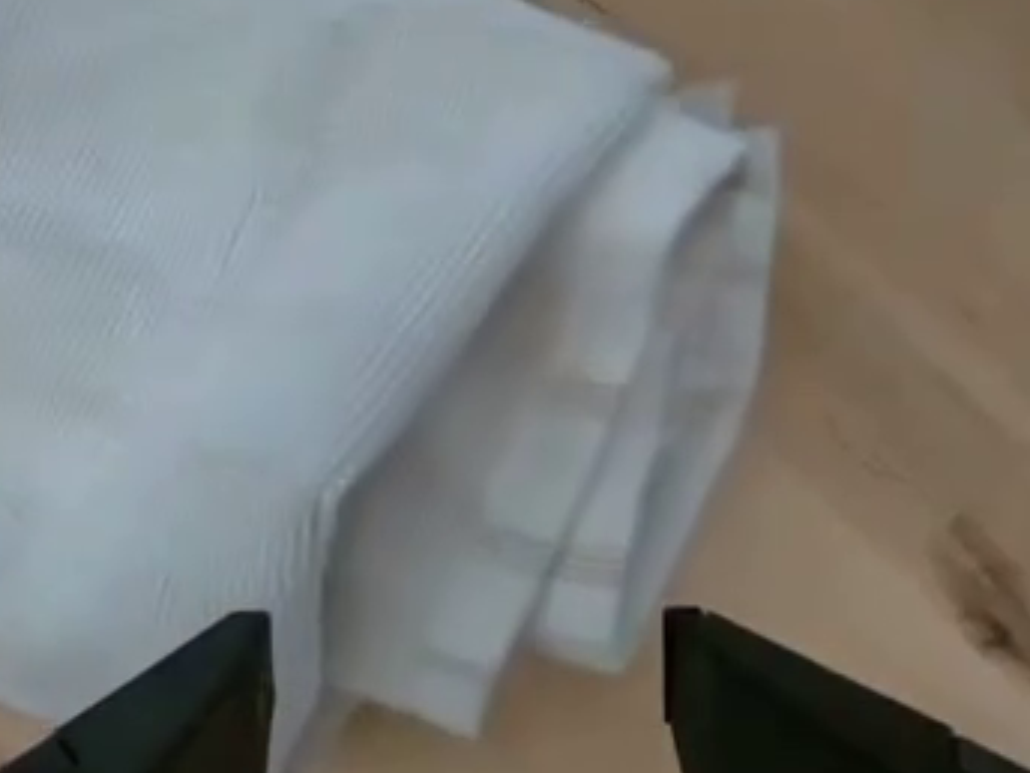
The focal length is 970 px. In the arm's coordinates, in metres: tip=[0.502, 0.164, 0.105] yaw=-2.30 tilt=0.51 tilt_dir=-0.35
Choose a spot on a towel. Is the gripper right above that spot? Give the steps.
Towel: pixel (127, 346)
Spot straight below the gripper: (522, 635)
Offset right in the image ≈ -0.069 m
Offset up in the image ≈ 0.052 m
Image right, in the arm's axes = (cos(yaw), sin(yaw)) = (cos(-2.30), sin(-2.30)) = (-0.666, -0.746)
Image up, in the arm's axes = (-sin(yaw), cos(yaw)) = (0.746, -0.666)
Move = offset right × image right + offset up × image up = -0.069 × (-0.666, -0.746) + 0.052 × (0.746, -0.666) = (0.085, 0.017) m
New position = tip + move = (0.502, 0.164) + (0.085, 0.017) = (0.587, 0.181) m
Length of the move = √(0.085² + 0.017²) = 0.087 m
Lined up (within 0.02 m)? 0.087 ≥ 0.02, so no
